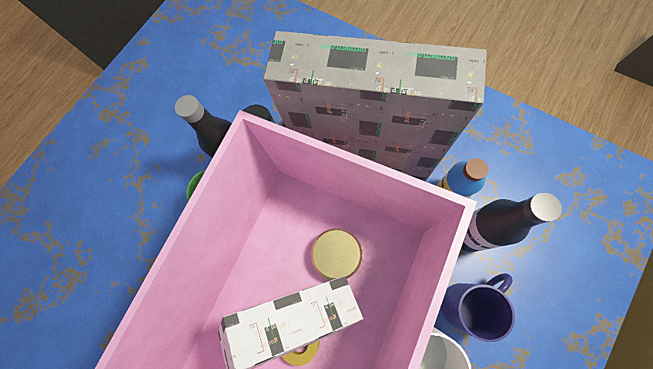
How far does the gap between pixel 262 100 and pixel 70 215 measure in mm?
437

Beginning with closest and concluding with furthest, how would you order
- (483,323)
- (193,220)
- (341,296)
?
(193,220)
(341,296)
(483,323)

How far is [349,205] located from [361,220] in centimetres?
3.4

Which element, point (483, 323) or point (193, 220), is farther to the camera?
point (483, 323)

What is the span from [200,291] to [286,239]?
0.161 m

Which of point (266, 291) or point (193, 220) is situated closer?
point (193, 220)

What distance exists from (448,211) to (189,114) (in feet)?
1.115

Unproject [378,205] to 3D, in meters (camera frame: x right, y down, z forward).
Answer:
(0.084, 0.034, 0.523)

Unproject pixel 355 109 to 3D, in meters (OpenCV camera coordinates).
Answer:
(0.032, -0.084, 0.361)

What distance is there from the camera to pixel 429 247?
1.508ft

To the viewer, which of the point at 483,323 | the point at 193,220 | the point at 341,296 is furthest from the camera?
the point at 483,323

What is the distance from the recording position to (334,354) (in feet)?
1.700

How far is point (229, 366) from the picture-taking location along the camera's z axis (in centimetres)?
40.7

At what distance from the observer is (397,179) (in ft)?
1.197

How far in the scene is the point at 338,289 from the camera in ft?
1.472

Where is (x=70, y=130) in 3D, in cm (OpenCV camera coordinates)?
(-54.0, -11.5, 68.2)

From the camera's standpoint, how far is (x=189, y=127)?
0.659m

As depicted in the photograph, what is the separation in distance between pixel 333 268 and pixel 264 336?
166mm

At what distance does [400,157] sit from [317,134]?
0.129 m

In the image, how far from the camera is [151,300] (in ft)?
1.212

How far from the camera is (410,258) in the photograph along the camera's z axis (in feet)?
1.799

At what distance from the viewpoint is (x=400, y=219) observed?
1.803ft
